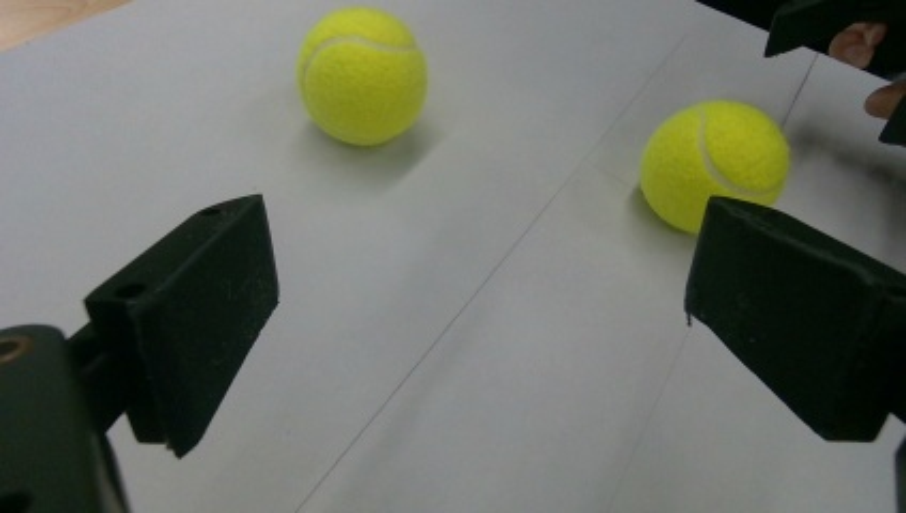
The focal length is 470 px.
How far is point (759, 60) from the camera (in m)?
0.363
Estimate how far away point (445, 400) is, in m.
0.190
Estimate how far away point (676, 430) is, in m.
0.196
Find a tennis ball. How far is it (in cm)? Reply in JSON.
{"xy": [364, 69], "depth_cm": 21.0}
